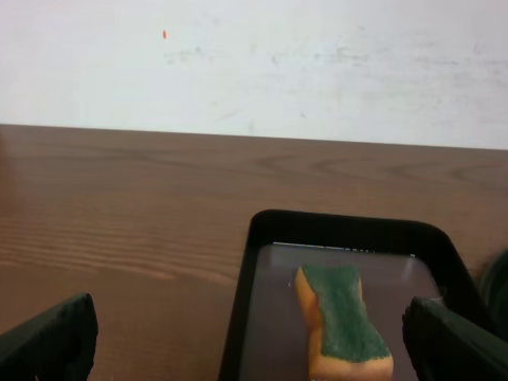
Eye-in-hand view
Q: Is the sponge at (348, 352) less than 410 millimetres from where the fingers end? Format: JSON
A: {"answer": true}
